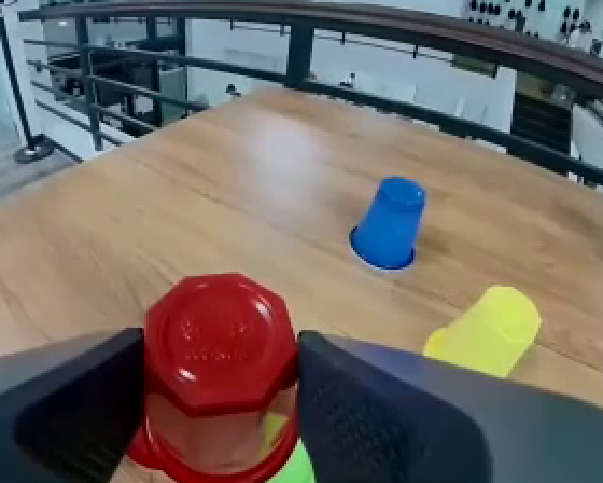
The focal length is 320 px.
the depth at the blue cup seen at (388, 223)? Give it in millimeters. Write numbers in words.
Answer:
Three hundred twenty-two millimetres.
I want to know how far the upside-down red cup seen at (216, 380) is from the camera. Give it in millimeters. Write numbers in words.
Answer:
Eighty-eight millimetres.
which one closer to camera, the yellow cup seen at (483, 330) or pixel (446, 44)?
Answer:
The yellow cup seen at (483, 330).
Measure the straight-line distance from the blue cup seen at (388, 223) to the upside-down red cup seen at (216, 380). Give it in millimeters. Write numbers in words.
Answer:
Two hundred sixty-four millimetres.
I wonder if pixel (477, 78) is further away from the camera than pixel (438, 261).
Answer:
Yes.
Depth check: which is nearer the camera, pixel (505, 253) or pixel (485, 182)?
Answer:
Pixel (505, 253).
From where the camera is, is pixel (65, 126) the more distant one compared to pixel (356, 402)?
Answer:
Yes.
